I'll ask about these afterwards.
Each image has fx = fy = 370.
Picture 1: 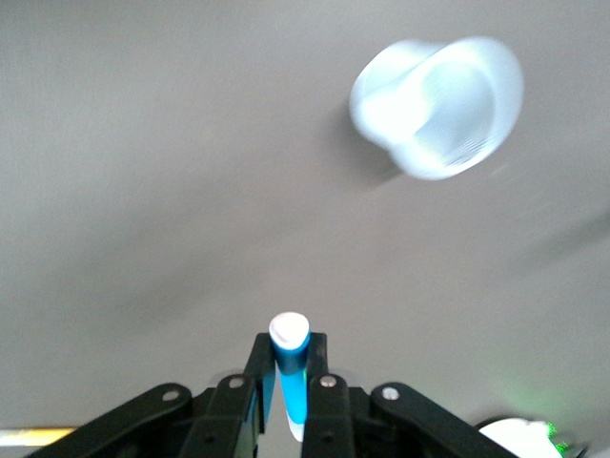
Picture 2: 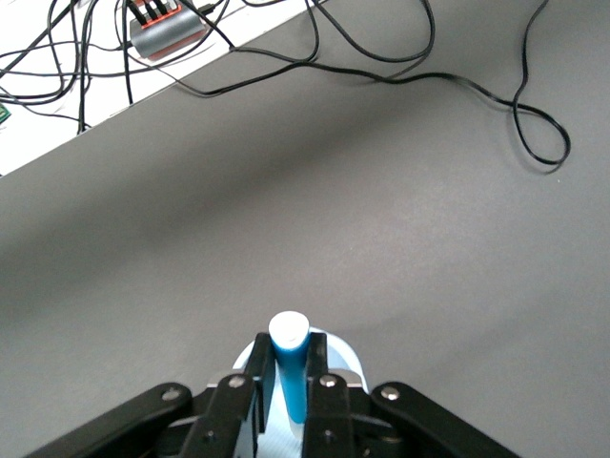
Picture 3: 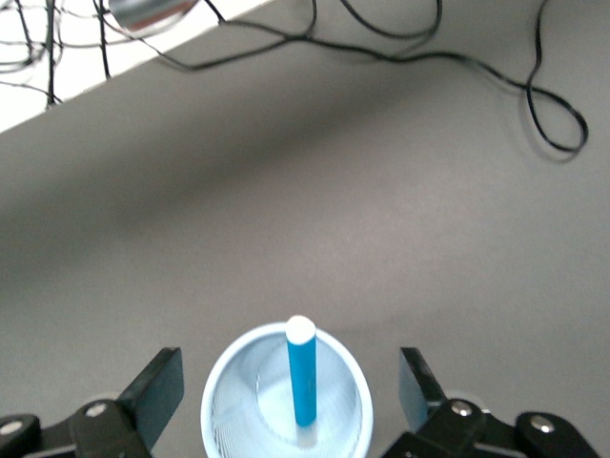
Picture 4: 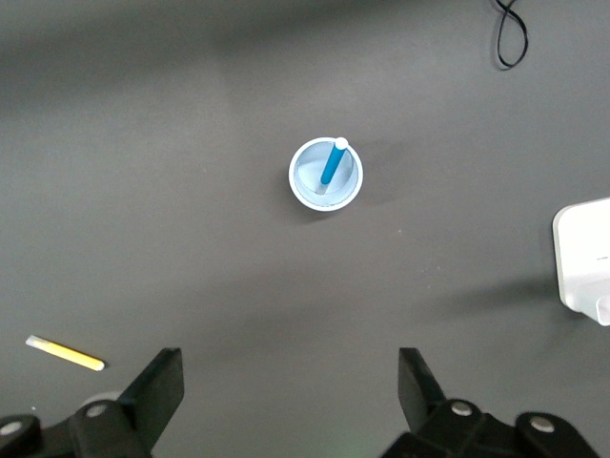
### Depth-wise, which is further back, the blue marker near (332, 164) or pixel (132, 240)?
Pixel (132, 240).

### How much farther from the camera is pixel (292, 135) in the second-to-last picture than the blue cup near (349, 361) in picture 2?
133 mm.

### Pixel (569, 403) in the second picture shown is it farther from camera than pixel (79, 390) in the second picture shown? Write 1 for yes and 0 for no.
0

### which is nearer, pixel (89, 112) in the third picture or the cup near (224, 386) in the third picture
The cup near (224, 386) in the third picture.

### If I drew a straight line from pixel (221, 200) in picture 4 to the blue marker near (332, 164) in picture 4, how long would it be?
197 mm.

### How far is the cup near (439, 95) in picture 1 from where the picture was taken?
335 mm.

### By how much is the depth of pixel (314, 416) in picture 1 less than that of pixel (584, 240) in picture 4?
453 mm.

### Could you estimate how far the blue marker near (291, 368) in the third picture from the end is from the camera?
153 mm.

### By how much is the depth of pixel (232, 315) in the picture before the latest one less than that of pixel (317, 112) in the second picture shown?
94 mm.

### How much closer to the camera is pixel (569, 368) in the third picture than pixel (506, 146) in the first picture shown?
126 mm.

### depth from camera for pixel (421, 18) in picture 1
320 mm.

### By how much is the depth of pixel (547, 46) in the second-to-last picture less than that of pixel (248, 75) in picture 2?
89 mm.

